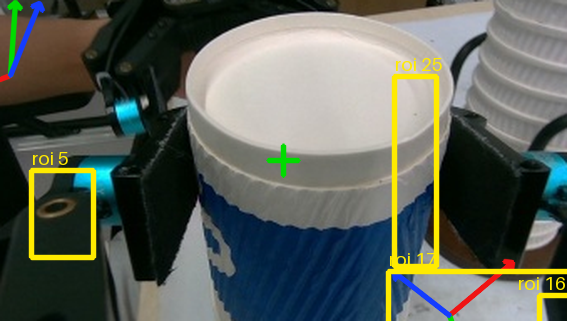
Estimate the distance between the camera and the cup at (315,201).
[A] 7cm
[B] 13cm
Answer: [A]
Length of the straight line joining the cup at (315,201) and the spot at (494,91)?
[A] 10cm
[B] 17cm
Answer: [B]
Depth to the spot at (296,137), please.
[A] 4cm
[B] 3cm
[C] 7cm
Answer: [C]
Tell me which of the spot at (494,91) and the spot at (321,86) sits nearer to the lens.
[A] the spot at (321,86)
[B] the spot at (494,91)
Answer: [A]
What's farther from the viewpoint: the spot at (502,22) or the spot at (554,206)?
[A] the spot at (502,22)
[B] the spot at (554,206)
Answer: [A]
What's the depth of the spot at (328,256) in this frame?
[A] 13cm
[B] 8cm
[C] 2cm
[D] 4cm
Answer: [B]
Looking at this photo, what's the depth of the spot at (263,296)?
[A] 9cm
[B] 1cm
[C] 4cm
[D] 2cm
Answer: [A]
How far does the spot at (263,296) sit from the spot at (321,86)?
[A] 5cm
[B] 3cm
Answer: [A]
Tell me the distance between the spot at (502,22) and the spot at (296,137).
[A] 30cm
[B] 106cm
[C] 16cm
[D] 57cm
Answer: [C]
